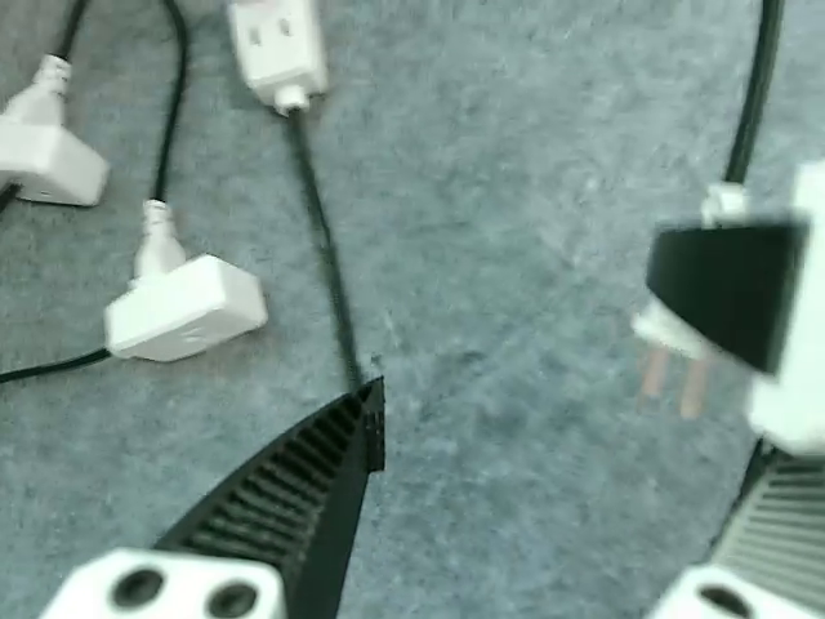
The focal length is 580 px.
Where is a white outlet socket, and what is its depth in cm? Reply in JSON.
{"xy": [277, 44], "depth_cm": 19.8}
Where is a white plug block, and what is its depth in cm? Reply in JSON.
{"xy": [187, 306], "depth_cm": 18.4}
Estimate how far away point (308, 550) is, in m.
0.085
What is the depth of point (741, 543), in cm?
8.0
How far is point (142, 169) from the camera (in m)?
0.218
